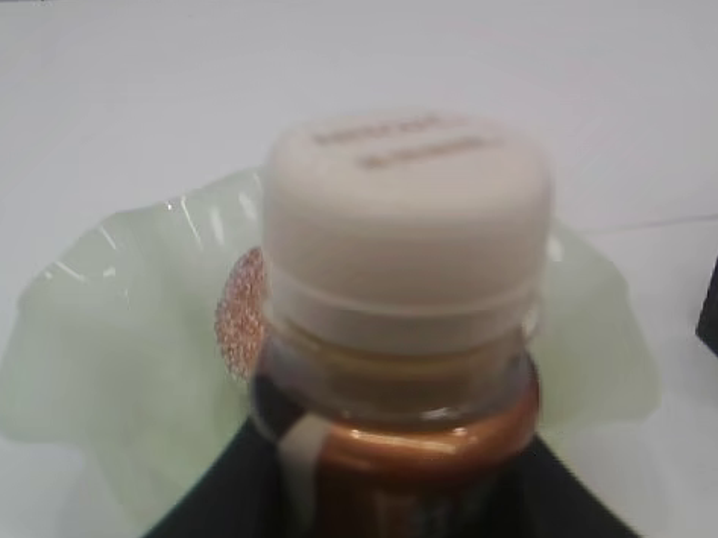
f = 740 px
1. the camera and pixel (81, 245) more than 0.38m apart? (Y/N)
N
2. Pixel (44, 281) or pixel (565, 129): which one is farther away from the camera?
pixel (565, 129)
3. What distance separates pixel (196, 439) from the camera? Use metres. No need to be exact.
roughly 0.27m
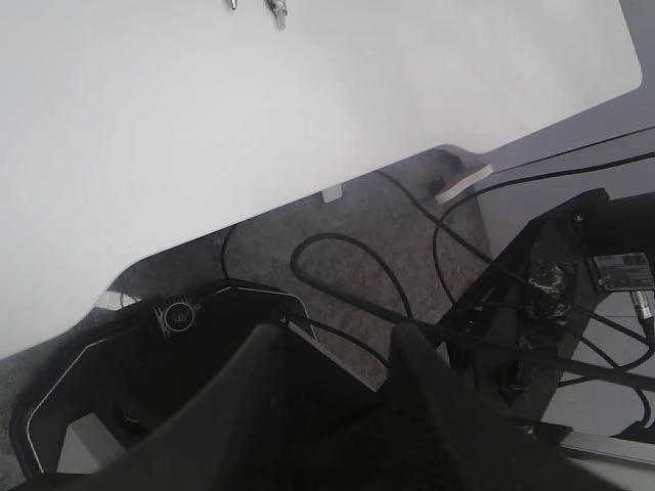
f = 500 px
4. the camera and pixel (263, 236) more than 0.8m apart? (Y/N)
Y
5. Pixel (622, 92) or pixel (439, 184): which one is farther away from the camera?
pixel (439, 184)
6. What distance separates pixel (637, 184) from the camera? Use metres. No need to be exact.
roughly 1.13m
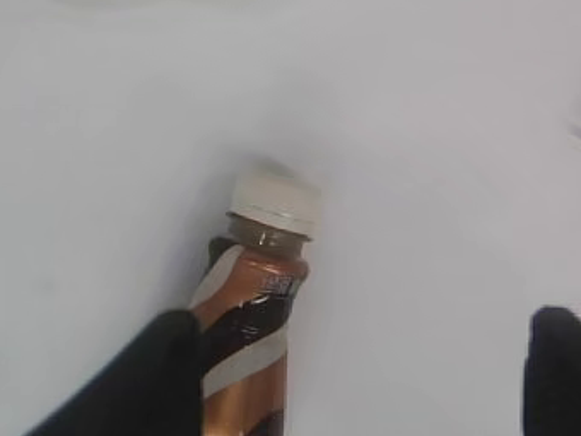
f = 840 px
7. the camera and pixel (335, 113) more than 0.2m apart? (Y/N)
Y
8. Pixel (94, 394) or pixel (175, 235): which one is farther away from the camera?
pixel (175, 235)
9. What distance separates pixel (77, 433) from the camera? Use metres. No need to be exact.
roughly 0.09m
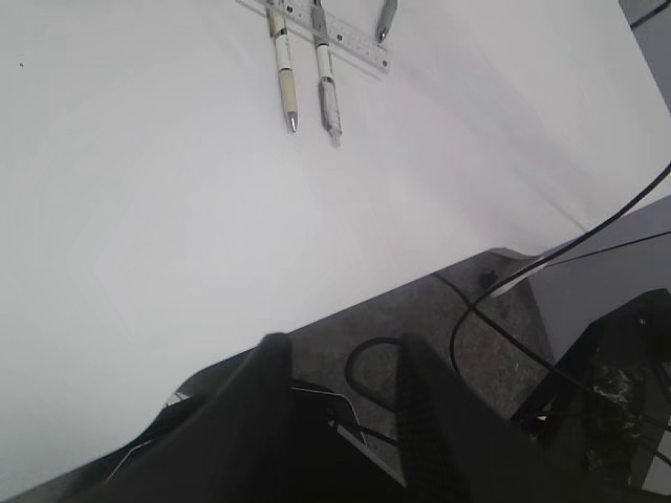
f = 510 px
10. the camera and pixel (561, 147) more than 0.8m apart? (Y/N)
N
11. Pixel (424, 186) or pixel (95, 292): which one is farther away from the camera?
pixel (424, 186)
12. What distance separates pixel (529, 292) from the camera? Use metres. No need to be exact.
roughly 1.51m
